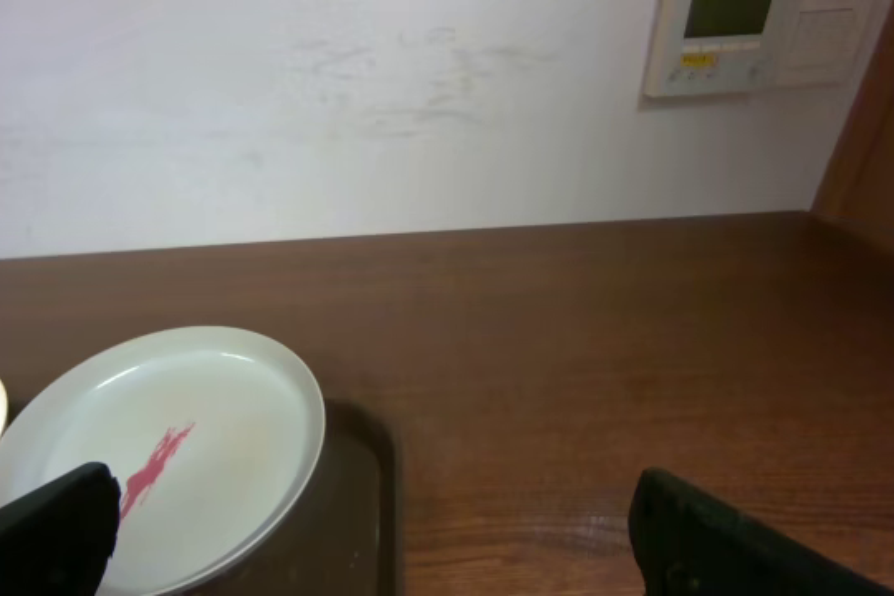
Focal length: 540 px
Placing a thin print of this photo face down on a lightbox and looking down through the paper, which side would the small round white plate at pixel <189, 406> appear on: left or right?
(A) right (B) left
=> (A) right
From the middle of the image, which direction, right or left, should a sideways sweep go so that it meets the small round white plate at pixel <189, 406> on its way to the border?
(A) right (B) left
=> (B) left
